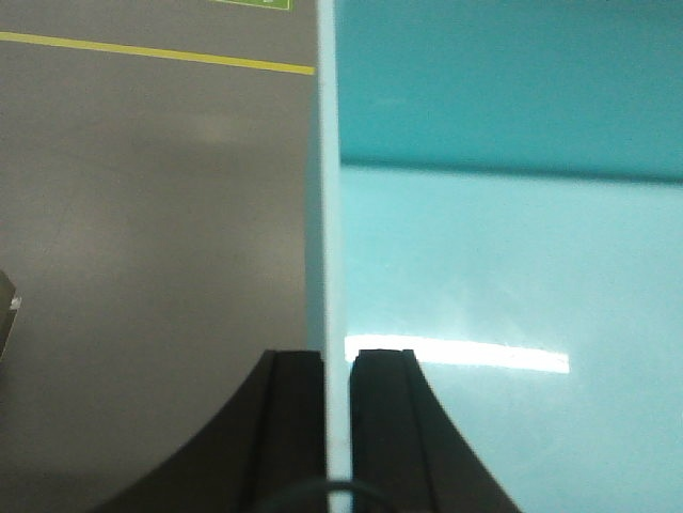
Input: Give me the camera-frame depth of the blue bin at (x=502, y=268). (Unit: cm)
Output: approximately 22.7 centimeters
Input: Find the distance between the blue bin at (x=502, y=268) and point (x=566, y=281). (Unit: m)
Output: approximately 0.029 meters
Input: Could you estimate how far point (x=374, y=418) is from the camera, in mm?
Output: approximately 88 millimeters
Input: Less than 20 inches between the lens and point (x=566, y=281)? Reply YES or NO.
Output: YES
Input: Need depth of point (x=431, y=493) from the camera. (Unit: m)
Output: approximately 0.072 meters
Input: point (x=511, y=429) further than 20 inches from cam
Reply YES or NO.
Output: NO
